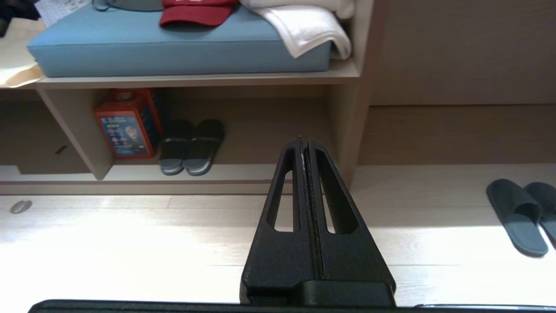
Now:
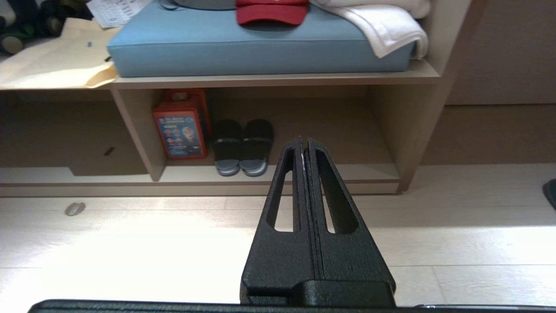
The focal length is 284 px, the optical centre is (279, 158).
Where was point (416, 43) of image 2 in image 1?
[333, 43]
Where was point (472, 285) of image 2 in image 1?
[398, 285]
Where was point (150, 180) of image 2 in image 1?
[94, 178]
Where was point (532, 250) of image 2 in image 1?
[464, 250]
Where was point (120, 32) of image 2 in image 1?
[43, 33]
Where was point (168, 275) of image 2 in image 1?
[101, 272]
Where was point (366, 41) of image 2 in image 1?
[281, 42]
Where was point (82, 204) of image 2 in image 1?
[29, 202]
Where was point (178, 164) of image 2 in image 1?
[125, 163]
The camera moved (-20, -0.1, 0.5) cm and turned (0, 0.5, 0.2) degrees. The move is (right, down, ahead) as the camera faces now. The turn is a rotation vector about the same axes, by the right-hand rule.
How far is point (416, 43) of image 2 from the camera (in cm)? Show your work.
Match in image 1: (333, 43)
Lens distortion: small
Without the rotation = (333, 43) rotated by (0, -0.5, -0.2) degrees = (330, 43)
Disparity in x = 330 - 416 = -86 px
Pixels from centre = 330 - 279 = 51 px
Depth = (focal length × move right - pixels from centre × move ahead) / disparity = (284 × (-20) - 51 × 0.5) / (-86) = (-5680 - 25.5) / (-86) = -5705.5 / (-86) = 66.3 cm
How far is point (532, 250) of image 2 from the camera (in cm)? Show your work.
Match in image 1: (464, 250)
Lens distortion: small
Without the rotation = (464, 250) rotated by (0, -0.5, -0.2) degrees = (461, 249)
Disparity in x = 461 - 532 = -71 px
Pixels from centre = 461 - 279 = 182 px
Depth = (focal length × move right - pixels from centre × move ahead) / disparity = (284 × (-20) - 182 × 0.5) / (-71) = (-5680 - 91) / (-71) = -5771 / (-71) = 81.3 cm
